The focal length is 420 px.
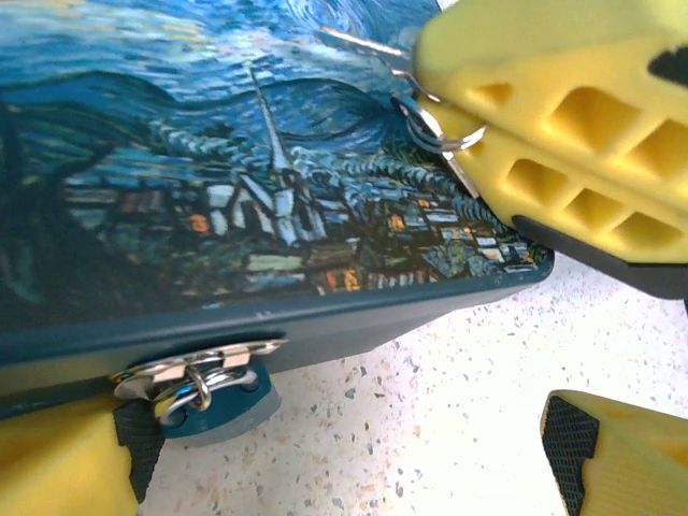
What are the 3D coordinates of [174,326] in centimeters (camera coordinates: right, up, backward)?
(-2.1, -0.8, -5.1)

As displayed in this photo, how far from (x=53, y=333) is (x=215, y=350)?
2.2cm

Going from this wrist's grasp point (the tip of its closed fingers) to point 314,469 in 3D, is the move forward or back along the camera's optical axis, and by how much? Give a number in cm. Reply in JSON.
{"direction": "forward", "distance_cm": 3.3}

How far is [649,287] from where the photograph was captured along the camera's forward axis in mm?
90

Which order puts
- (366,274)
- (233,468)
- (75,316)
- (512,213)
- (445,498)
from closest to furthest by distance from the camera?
(75,316) → (366,274) → (512,213) → (233,468) → (445,498)

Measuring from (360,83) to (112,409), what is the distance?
3.29 inches

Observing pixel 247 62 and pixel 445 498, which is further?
pixel 445 498

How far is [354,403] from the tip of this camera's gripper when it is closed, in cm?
5.2

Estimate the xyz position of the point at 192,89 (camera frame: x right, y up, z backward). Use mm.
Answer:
(-25, 27, -68)

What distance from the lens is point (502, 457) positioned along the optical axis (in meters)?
0.165

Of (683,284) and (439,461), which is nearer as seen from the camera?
(683,284)

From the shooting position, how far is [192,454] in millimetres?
111

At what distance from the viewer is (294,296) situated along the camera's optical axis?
6.1 centimetres

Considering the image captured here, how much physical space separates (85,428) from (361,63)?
0.092 metres

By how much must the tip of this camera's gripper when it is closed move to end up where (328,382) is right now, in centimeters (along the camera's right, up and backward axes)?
(-0.6, -0.8, -4.8)

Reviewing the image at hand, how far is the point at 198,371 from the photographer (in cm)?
6.7

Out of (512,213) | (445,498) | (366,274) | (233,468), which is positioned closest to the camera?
(366,274)

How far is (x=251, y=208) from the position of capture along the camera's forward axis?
6.4 cm

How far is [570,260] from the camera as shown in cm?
26.1

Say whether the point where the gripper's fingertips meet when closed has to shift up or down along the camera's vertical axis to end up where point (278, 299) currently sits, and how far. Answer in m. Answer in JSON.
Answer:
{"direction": "up", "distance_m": 0.028}

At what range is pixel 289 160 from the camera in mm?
73

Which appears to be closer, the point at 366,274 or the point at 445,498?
the point at 366,274

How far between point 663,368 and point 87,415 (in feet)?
1.031

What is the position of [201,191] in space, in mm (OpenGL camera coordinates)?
(-21, 9, -60)

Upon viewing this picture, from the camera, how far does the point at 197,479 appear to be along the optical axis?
0.109 m

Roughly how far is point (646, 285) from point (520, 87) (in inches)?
2.18
